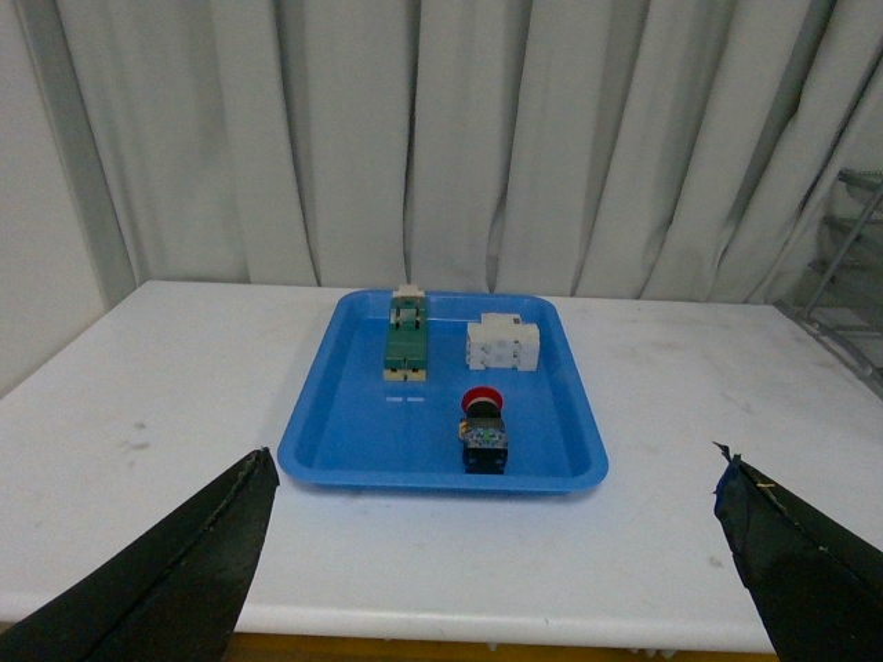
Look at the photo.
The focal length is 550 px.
What's the range from the camera to the button near (483, 432)?
about 45.3 cm

